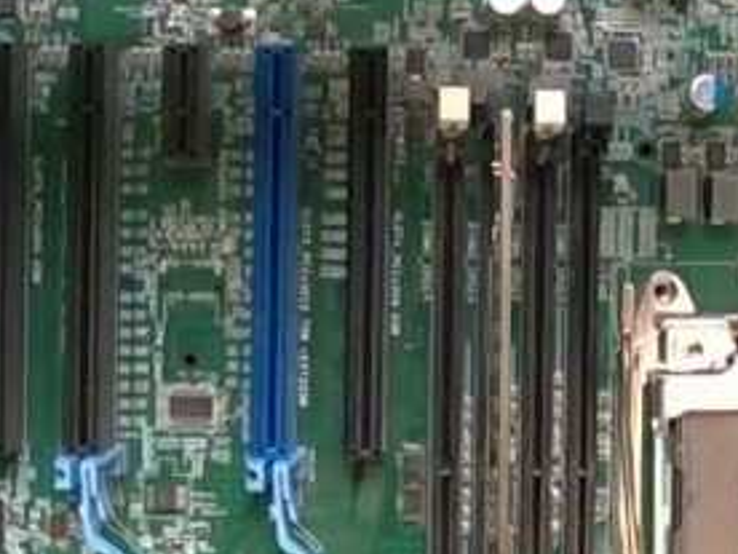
Check: the white end clips at (453, 108) nearer than 10 cm to camera? No.
the depth at the spot at (215, 84)? 24.1 cm.
Tell me the distance from the viewpoint to the spot at (172, 175). 24.2 cm.
Looking at this photo, what's the depth of the spot at (482, 477)? 24.0 cm.
How far away does the spot at (28, 475) sit from the point where this was shot? 24.5 cm.
Could you check if the spot at (397, 1) is closer to the camera than 48 cm? Yes.
Where along the depth axis is the spot at (490, 541), counting from the camera? 23.8 cm.
From the camera's point of view, is the spot at (217, 62) more than 50 cm away? No.
